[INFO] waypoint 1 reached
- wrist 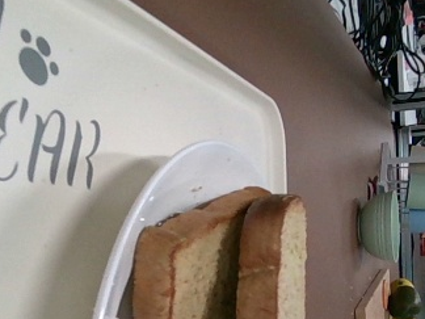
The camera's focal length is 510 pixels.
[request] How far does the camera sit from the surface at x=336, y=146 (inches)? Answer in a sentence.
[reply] The camera is 27.4 in from the surface at x=336, y=146.
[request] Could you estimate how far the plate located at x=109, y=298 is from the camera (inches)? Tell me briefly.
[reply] Approximately 7.2 in.
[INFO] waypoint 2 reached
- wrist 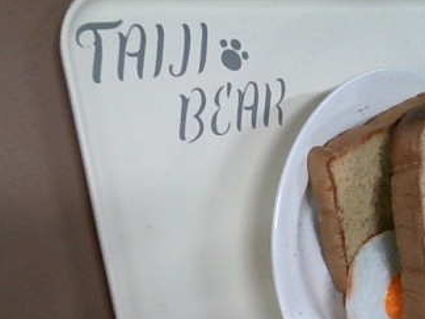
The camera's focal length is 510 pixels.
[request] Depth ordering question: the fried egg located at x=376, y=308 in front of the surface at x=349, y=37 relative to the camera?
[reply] Yes
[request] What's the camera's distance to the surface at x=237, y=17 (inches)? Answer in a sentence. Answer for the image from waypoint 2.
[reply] The camera is 12.6 in from the surface at x=237, y=17.
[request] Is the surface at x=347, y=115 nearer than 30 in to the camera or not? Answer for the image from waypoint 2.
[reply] Yes
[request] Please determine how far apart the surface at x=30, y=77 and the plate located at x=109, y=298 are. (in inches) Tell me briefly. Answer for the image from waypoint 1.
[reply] ~3.4 in
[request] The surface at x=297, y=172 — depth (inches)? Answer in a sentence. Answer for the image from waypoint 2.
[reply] I'd say 11.9 in.
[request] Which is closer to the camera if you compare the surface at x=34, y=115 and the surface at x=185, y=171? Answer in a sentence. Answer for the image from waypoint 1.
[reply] The surface at x=34, y=115 is nearer.
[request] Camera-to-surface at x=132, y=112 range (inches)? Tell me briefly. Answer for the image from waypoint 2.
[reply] Looks like 11.0 in.
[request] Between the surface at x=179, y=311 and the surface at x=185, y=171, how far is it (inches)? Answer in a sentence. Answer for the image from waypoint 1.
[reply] I'd say 2.4 in.
